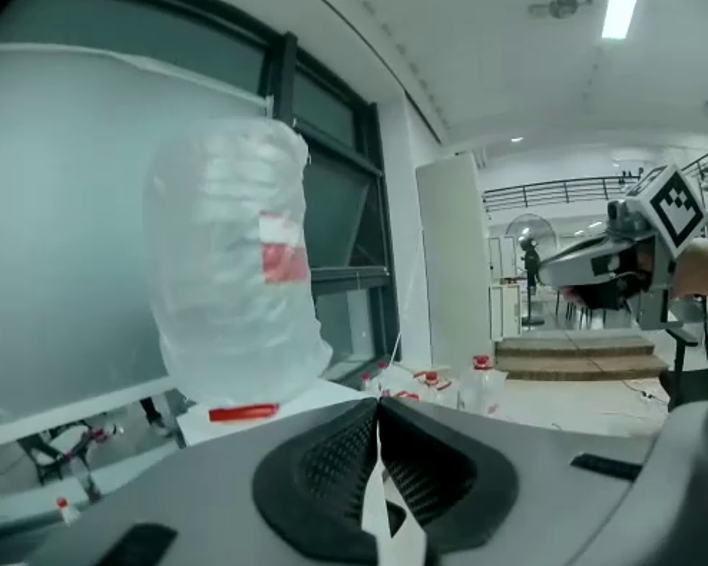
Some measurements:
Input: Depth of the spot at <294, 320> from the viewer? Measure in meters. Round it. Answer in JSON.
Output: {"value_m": 0.32}
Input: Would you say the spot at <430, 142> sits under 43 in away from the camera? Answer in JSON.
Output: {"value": false}
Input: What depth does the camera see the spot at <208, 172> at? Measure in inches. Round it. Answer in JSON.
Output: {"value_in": 9}
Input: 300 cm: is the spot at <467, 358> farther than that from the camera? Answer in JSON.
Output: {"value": false}
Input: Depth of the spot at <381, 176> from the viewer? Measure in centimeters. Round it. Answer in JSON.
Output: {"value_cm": 156}
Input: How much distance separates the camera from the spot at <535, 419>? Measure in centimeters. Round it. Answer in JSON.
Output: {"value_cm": 101}
